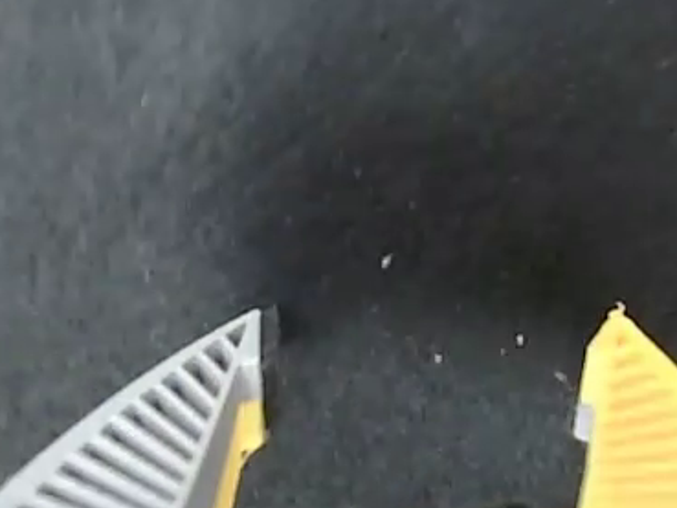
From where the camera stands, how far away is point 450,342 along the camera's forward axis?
0.153m

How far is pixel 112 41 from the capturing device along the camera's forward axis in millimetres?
132

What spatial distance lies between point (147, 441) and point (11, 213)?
0.063 m

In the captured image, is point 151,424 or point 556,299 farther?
point 556,299

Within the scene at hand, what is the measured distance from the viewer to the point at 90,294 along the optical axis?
15.1 cm

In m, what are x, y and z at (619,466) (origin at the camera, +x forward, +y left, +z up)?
(0.098, -0.033, -0.025)

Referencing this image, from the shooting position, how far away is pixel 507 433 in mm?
161

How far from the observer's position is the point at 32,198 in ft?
0.470

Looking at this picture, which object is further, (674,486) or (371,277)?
(371,277)

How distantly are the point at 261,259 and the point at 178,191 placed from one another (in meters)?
0.019

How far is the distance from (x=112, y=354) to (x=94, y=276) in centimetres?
1.6

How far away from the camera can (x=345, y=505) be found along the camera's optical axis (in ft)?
0.555

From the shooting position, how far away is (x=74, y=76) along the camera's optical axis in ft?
0.440

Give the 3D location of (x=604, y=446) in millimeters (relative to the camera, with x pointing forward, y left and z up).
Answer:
(102, -32, -23)

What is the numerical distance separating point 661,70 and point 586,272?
0.120ft

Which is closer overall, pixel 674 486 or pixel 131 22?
pixel 674 486

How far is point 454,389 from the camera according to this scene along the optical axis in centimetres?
15.7

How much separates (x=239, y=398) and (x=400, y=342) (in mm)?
45

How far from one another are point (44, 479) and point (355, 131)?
0.237 feet

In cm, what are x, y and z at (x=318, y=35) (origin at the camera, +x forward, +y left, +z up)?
(12.9, 0.3, 3.4)

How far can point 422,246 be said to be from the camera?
0.145 m
